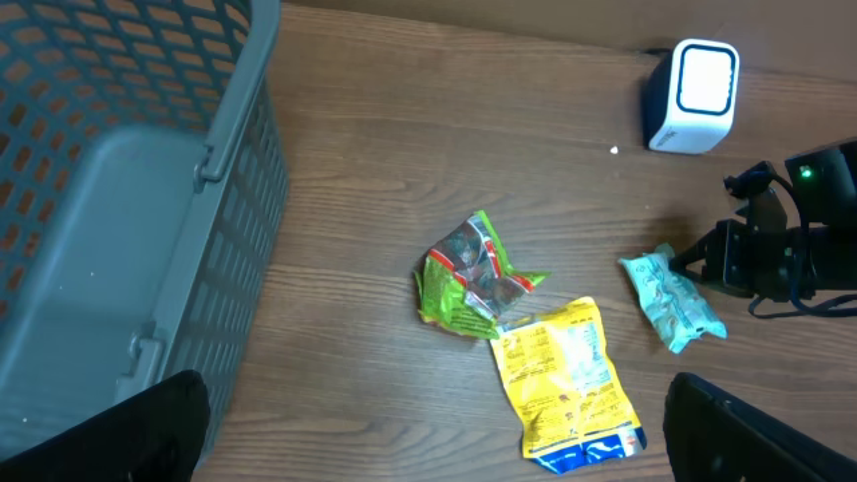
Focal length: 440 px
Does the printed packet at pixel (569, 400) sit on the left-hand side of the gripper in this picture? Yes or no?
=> No
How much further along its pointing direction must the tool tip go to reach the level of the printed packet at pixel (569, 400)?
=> 28.1 cm
